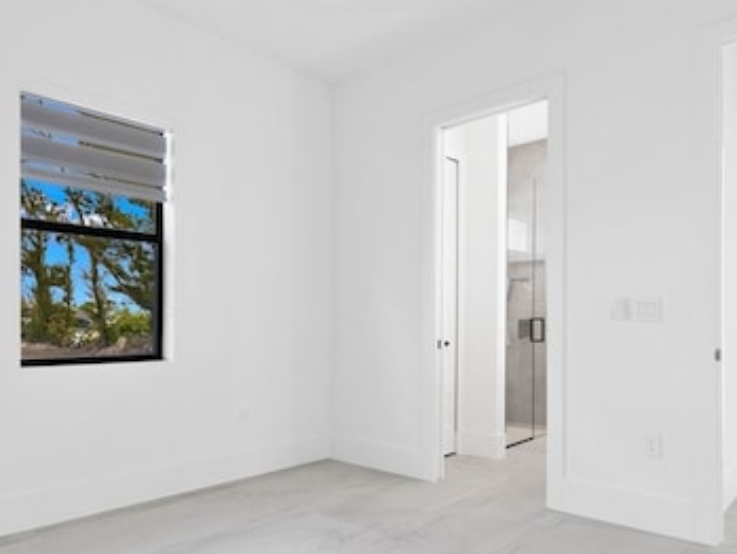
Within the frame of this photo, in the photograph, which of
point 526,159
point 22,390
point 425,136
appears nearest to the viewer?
point 22,390

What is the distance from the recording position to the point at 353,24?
3.81 m

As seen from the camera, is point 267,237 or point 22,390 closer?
point 22,390

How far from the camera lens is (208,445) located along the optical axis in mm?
3640

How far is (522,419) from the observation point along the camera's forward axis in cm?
556

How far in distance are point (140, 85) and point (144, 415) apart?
190 centimetres

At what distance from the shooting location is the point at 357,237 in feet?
14.5

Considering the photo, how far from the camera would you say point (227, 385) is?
3787mm

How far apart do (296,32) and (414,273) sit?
5.60 feet

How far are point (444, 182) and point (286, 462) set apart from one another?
224 centimetres

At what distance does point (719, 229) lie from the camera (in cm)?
284

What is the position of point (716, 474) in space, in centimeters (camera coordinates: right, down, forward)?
(160, 92, 276)

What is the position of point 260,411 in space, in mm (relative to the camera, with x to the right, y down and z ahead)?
(-741, 926, 3973)

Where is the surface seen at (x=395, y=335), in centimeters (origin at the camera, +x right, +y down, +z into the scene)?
(18, 42, 414)

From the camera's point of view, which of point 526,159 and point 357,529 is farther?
point 526,159

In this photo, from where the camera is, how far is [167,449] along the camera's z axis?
135 inches

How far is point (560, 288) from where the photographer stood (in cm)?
330

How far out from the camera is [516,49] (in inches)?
142

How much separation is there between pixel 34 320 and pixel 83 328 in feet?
0.87

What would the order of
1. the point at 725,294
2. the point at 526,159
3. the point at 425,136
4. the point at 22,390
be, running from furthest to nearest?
the point at 526,159
the point at 425,136
the point at 725,294
the point at 22,390

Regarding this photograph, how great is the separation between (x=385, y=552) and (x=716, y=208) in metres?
2.18

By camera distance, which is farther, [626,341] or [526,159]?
[526,159]

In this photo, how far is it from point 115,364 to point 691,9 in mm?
3415
